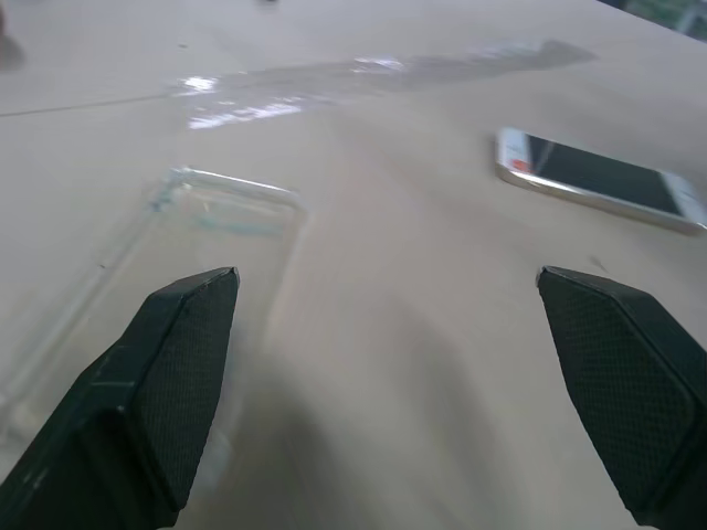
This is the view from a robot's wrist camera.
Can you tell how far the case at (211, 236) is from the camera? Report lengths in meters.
The camera is 0.174 meters from the case at (211, 236).
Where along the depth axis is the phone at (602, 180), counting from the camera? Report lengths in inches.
Looks like 10.0 inches.
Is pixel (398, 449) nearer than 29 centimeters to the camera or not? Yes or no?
Yes.
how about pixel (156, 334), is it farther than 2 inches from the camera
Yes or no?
Yes.
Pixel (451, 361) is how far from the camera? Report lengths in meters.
About 0.148 meters from the camera.
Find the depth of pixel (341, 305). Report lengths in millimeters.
Looks like 159 millimeters.
